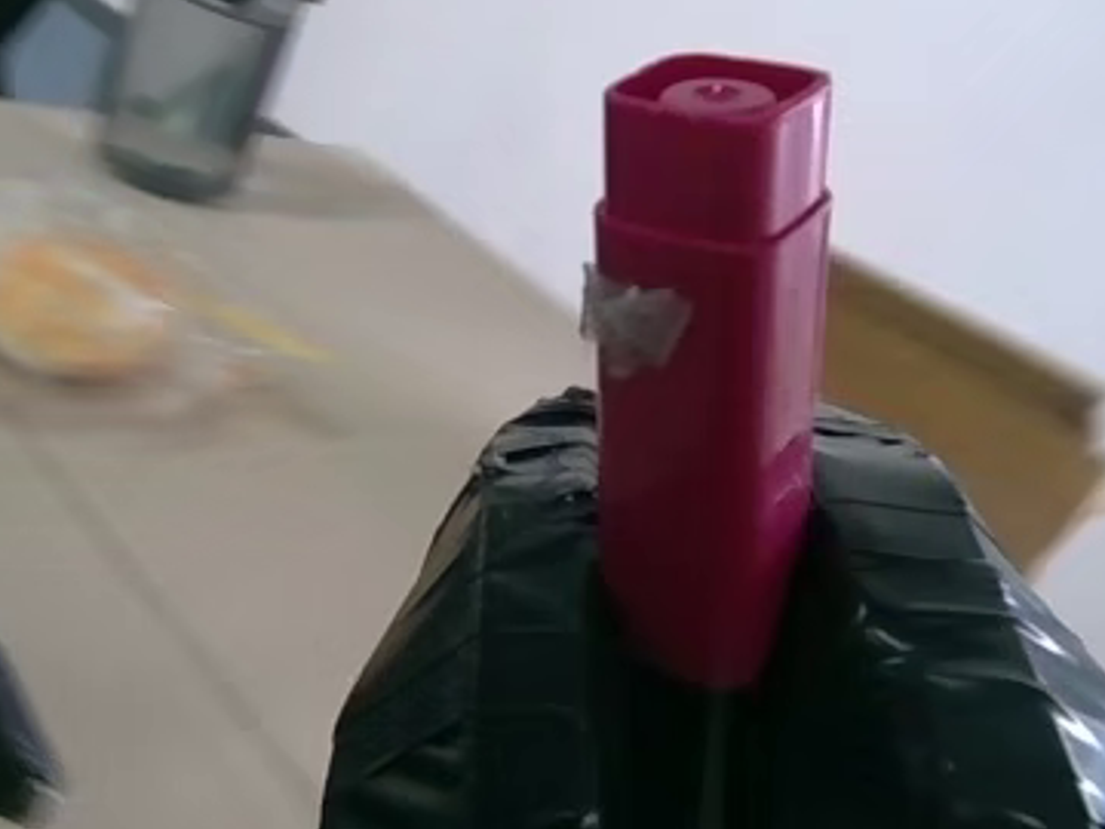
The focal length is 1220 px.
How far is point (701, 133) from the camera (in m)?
0.057
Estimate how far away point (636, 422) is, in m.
0.062
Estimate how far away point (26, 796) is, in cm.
13.5
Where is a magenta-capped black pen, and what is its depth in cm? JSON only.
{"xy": [713, 369], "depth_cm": 6.0}
